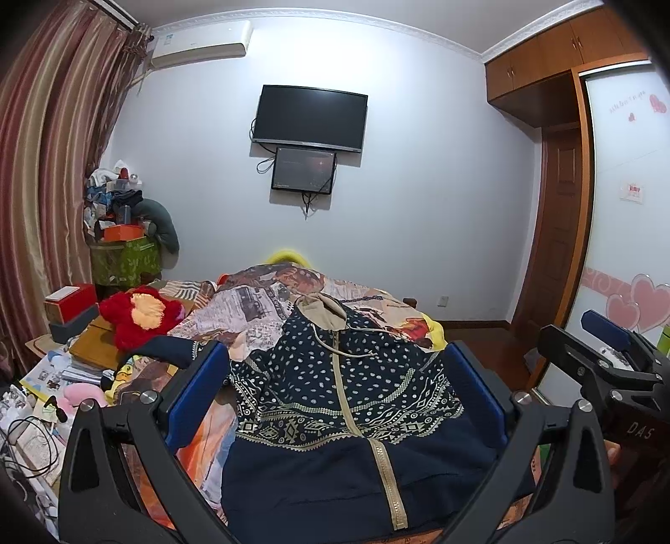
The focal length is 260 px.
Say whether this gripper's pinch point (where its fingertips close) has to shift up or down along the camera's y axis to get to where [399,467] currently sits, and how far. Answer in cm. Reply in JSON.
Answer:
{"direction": "down", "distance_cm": 19.4}

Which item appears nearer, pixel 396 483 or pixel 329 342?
pixel 396 483

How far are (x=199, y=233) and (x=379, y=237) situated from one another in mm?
1324

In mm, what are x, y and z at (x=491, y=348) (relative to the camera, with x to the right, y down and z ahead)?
(1298, 652, 1788)

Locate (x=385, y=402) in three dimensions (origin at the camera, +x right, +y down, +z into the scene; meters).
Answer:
(0.098, 0.262, 0.456)

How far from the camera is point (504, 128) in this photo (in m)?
1.704

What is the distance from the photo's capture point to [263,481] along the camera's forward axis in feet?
0.841

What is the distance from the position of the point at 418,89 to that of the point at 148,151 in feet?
7.057

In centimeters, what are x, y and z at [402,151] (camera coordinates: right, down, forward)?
(48.7, -86.2, 169.2)

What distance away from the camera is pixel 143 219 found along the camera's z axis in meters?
1.366

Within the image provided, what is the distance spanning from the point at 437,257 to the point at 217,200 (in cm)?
172.3

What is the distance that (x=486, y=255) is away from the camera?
1989mm

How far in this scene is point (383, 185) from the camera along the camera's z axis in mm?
1748

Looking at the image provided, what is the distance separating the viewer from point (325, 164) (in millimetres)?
1601

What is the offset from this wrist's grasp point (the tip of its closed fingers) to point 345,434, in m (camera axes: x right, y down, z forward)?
(0.013, 0.179, 0.154)

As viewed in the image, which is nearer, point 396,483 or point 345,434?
point 396,483

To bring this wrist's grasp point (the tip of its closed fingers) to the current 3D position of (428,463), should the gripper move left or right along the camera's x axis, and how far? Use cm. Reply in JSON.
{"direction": "right", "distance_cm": 11.1}

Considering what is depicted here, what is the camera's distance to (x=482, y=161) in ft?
5.785

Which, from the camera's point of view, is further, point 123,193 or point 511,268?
point 511,268

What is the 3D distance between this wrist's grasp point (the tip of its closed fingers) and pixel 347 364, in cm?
49.5

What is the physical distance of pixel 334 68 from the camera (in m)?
1.466

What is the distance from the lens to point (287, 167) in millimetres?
1580

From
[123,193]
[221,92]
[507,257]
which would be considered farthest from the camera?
[507,257]

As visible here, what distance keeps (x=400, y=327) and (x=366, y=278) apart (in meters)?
1.132

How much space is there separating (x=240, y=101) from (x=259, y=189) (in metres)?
0.702

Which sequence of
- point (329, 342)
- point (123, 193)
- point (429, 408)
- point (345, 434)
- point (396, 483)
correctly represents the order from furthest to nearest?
1. point (123, 193)
2. point (329, 342)
3. point (429, 408)
4. point (345, 434)
5. point (396, 483)

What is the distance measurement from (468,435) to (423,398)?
6.42 inches
